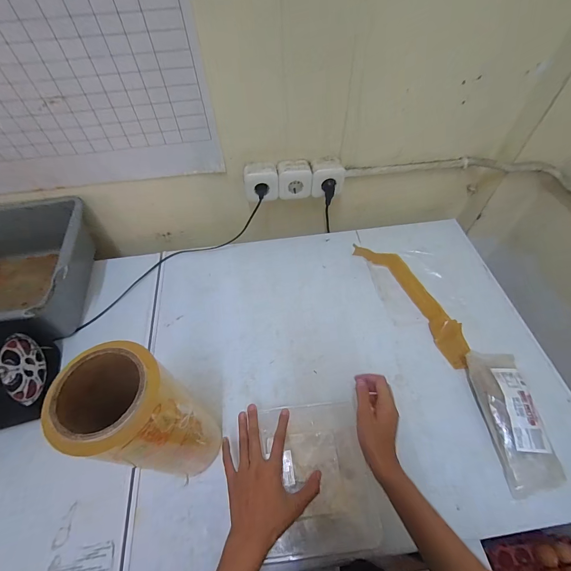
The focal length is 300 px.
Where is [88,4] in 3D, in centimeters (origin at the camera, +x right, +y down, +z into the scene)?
(-30.9, -44.0, 47.4)

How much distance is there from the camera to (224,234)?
0.88 m

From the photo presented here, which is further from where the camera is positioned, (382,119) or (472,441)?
(382,119)

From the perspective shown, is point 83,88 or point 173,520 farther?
point 83,88

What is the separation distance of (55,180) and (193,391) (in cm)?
56.9

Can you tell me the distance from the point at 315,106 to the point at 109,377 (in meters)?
0.64

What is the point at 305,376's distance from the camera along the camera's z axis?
61.0 cm

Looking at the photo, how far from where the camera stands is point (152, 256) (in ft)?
2.62

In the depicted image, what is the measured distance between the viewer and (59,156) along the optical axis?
2.126 ft

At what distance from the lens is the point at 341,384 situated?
599mm

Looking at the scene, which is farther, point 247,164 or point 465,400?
point 247,164

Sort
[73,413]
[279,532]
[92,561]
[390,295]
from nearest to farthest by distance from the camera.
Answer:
[73,413]
[279,532]
[92,561]
[390,295]

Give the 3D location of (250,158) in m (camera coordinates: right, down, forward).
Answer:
(-0.083, -0.301, 0.719)

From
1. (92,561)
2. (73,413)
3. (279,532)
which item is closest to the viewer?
(73,413)

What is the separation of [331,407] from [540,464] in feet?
1.10

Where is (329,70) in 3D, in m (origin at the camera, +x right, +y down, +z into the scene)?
(0.087, -0.427, 0.602)

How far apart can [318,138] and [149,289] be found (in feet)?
1.77

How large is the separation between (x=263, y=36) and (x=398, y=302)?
0.59 m

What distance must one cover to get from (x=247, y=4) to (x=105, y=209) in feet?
1.82

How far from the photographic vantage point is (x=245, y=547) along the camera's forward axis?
363 mm

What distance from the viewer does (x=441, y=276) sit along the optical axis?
0.73 meters

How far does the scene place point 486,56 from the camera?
0.62 metres

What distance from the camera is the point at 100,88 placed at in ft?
1.85
